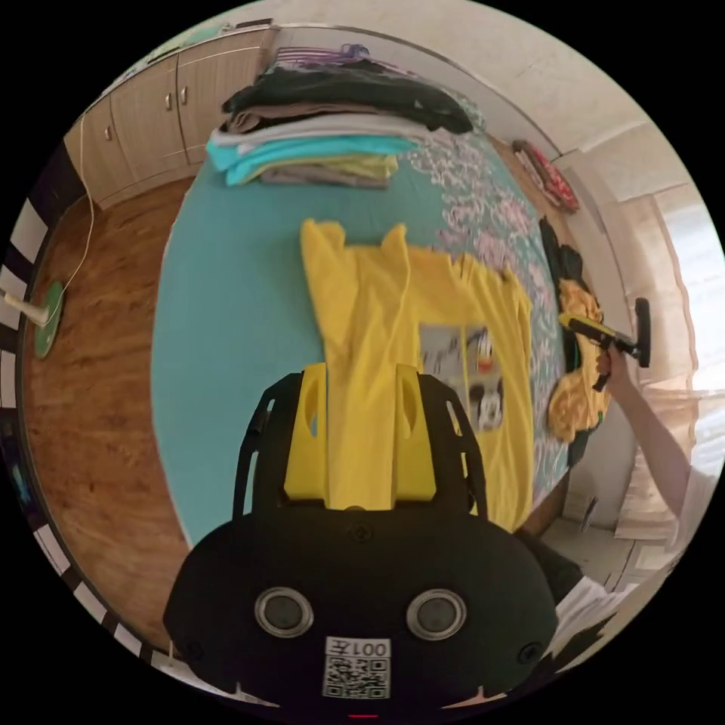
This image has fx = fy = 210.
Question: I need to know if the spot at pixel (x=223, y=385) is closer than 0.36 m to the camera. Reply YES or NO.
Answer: YES

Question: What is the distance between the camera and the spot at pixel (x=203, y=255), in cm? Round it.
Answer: Looking through the camera, the spot at pixel (x=203, y=255) is about 24 cm away.

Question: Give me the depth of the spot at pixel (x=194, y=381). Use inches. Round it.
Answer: Along the camera's viewing axis, the spot at pixel (x=194, y=381) is 9 in out.

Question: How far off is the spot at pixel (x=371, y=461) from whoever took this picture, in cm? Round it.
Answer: The distance between the lens and the spot at pixel (x=371, y=461) is 29 cm.

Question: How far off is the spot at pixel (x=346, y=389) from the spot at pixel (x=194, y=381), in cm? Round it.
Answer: In the real scene, the spot at pixel (x=194, y=381) and the spot at pixel (x=346, y=389) are separated by 21 cm, point to point.

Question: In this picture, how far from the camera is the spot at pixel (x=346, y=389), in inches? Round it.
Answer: The distance between the lens and the spot at pixel (x=346, y=389) is 11 in.

